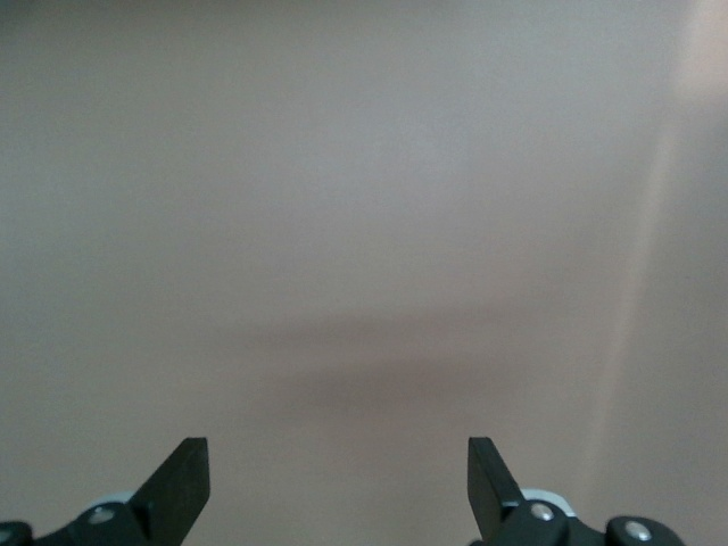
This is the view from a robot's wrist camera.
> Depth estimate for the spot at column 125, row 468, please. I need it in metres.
0.621 m.
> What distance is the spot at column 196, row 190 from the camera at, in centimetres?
57.2 cm.
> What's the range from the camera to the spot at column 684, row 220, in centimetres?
55.5 cm.
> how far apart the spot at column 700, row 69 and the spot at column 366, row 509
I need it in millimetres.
712 mm.
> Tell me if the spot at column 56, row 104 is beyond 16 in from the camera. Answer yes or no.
Yes.
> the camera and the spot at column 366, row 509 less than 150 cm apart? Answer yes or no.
Yes.
